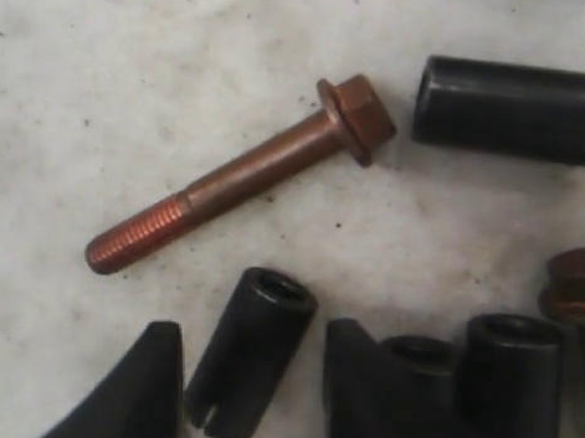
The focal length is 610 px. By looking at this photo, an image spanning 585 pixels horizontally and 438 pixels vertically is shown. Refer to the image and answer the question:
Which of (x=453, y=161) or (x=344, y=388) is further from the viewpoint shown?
(x=453, y=161)

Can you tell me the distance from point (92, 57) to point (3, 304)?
0.06 m

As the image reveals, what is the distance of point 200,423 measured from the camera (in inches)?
5.10

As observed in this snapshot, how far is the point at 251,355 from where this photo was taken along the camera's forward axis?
0.12 m

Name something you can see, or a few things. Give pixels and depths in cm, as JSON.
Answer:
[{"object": "loose bolt", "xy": [241, 171], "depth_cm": 12.6}]

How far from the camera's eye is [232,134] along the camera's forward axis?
135mm

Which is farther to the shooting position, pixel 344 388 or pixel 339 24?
pixel 339 24

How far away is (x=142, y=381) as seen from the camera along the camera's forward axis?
9.0 centimetres

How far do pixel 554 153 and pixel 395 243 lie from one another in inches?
1.42

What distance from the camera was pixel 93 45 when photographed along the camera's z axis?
0.444 feet

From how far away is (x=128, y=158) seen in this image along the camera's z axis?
0.453 feet

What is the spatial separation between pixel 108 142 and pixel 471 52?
81 mm

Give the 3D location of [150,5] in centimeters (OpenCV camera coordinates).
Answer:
(-3.1, -4.7, 13.3)

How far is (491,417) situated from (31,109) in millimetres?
119

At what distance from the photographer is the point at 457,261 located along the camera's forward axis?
0.436ft

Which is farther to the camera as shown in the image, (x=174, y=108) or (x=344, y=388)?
(x=174, y=108)

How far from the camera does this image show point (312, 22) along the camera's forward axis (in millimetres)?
129

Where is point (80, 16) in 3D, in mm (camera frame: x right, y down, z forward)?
(-48, -46, 135)
